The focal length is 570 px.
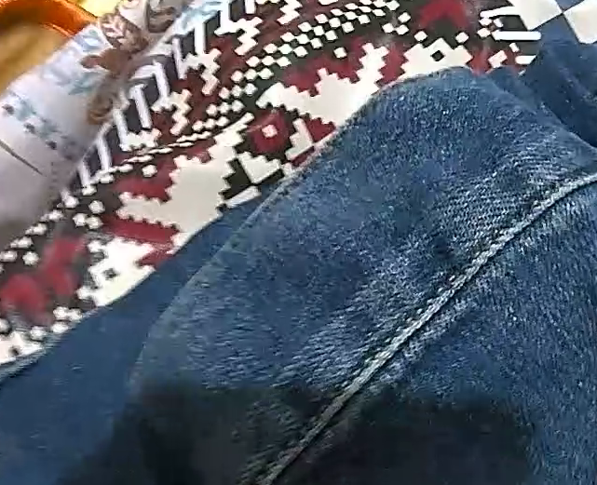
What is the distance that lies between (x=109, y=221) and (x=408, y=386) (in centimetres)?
11.5

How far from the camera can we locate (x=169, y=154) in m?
0.171

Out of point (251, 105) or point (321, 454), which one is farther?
point (251, 105)

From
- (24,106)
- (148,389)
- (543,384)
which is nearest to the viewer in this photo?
(543,384)

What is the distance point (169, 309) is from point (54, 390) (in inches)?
1.56

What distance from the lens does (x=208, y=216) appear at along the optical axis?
6.65 inches

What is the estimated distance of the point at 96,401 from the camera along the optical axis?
0.408 ft

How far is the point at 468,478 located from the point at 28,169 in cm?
16.0

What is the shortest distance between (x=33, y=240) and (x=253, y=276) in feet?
0.319

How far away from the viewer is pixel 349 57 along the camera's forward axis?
179 millimetres

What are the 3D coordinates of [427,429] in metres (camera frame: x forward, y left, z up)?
(0.086, -0.020, -0.030)

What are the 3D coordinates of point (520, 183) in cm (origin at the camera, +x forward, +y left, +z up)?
(9.5, -3.8, 1.1)

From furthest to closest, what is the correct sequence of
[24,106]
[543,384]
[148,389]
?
[24,106]
[148,389]
[543,384]

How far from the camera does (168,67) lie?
0.605 ft

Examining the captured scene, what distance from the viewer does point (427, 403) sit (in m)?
0.087

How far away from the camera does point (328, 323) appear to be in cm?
9.8

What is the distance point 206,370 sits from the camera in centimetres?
10.4

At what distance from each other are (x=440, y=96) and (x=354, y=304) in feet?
0.149

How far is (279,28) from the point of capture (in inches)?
7.00

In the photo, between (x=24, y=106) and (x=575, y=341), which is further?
(x=24, y=106)

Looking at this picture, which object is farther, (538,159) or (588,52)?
(588,52)

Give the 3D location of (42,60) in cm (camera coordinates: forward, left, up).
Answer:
(16.8, 8.7, 6.1)

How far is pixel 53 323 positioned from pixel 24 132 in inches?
2.34
